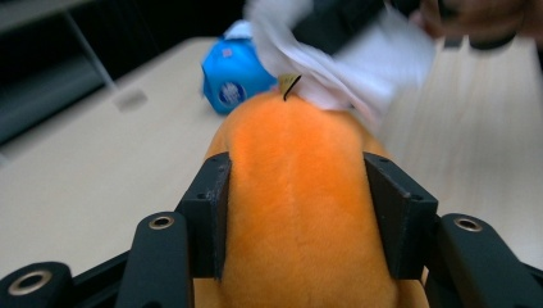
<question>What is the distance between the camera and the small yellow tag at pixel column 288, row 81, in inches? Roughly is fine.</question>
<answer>4 in.</answer>
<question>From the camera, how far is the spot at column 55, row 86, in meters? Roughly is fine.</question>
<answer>1.72 m.</answer>
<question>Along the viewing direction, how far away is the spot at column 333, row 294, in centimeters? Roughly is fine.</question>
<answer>7 cm.</answer>
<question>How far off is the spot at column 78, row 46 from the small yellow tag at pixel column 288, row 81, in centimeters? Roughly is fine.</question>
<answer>214 cm.</answer>
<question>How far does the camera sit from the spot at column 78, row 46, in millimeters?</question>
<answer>1737 mm.</answer>
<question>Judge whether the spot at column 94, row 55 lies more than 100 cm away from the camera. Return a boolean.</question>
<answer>True</answer>
